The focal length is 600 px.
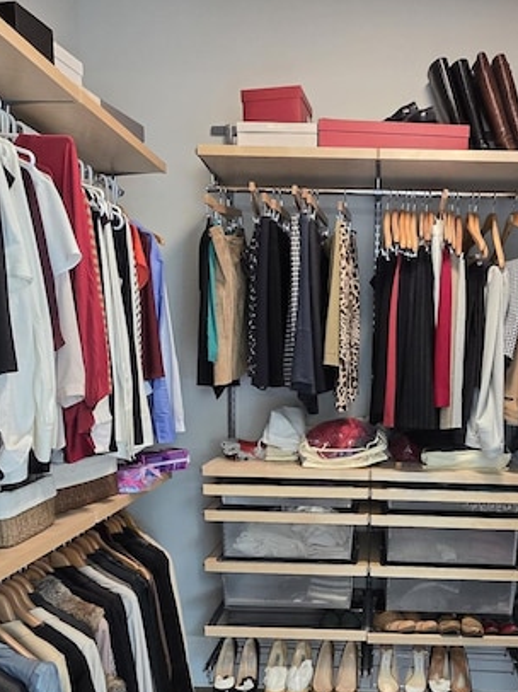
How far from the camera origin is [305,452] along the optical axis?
2.03 m

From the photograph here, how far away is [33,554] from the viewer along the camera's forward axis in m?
1.49

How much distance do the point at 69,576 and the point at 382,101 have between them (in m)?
1.96

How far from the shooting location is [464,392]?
1874 millimetres

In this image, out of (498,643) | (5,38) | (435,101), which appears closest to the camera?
(5,38)

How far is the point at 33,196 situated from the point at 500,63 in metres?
1.53

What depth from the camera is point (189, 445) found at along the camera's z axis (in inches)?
99.0

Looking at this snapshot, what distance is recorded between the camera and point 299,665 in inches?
78.3

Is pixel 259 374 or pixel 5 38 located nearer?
pixel 5 38

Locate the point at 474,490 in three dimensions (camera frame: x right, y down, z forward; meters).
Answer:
(0.71, 0.48, 1.85)

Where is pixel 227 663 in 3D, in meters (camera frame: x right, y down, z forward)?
(-0.11, 1.13, 2.05)

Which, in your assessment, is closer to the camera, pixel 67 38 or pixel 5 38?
pixel 5 38

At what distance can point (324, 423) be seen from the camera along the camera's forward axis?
2198 millimetres

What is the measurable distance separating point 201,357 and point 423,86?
1.30 meters

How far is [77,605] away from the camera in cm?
165

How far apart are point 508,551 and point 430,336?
78 centimetres

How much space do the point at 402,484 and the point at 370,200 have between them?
1.10 m

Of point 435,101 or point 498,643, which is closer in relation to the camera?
point 498,643

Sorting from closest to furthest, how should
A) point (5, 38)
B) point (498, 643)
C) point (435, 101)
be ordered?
point (5, 38) < point (498, 643) < point (435, 101)

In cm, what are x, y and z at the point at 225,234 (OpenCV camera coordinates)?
(-9, -35, 215)

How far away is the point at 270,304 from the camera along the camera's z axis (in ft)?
6.71

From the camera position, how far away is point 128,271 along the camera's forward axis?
1.83 meters

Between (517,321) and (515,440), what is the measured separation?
51 centimetres
